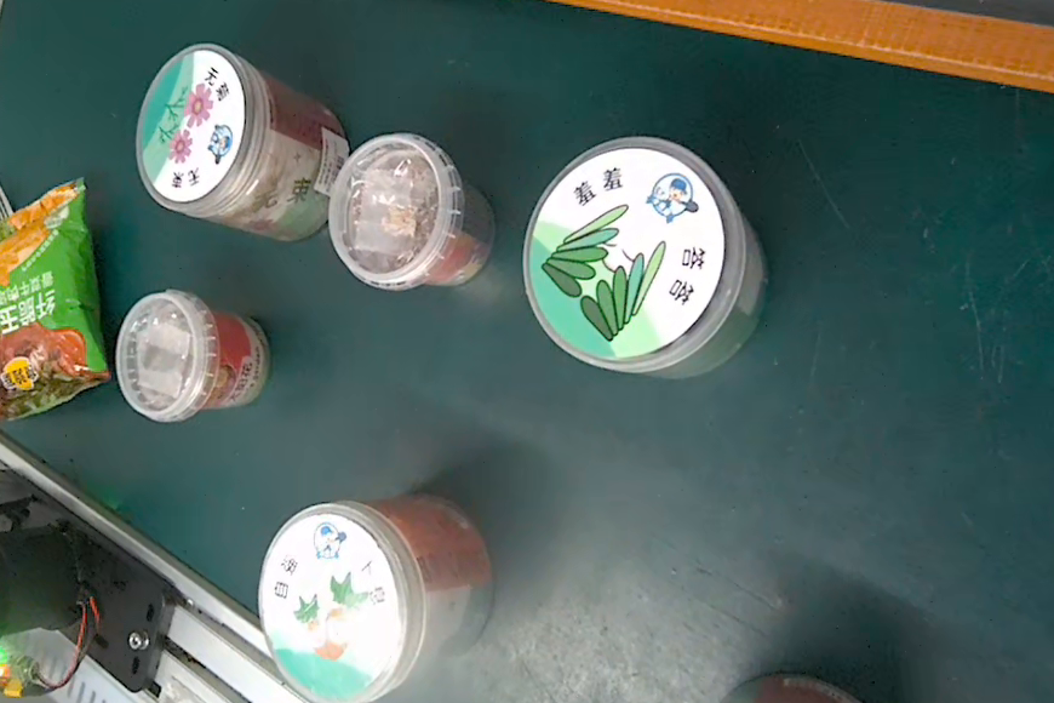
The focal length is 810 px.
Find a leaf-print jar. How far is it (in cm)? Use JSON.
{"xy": [641, 246], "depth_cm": 31.1}
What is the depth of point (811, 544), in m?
0.353
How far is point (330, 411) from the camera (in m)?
0.484
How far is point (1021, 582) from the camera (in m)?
0.316
